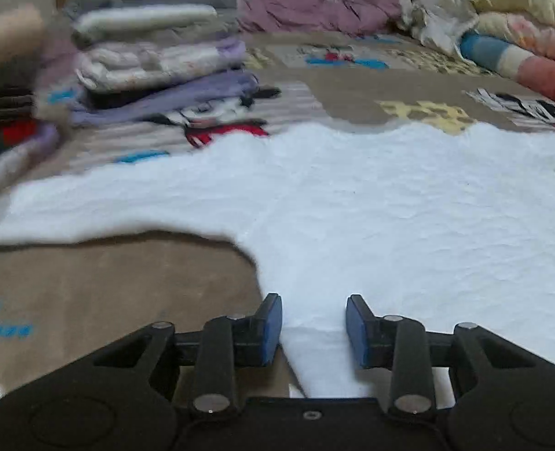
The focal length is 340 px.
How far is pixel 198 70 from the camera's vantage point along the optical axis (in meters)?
0.43

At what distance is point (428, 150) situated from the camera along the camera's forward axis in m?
0.28

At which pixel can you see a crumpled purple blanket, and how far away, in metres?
(325, 2), 1.240 metres

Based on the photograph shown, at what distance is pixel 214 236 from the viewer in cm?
20.0

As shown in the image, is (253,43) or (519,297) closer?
(519,297)

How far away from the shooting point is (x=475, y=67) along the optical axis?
0.78m

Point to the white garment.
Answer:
(384, 213)

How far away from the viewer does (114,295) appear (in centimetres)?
17.5

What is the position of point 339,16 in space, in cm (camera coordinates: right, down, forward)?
(23.4, -85.5, 119.3)

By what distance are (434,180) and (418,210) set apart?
1.89 inches

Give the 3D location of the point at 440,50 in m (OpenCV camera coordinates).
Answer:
(0.518, -0.576, 0.916)

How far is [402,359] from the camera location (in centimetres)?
7.7

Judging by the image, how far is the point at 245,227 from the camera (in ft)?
0.67

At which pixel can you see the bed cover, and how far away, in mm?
(96, 278), 184 mm

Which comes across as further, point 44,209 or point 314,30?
point 314,30

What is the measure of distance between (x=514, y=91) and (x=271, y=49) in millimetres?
617

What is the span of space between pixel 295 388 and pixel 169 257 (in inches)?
4.28

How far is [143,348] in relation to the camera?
0.09 metres

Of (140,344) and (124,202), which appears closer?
(140,344)

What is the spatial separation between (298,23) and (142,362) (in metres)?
1.40
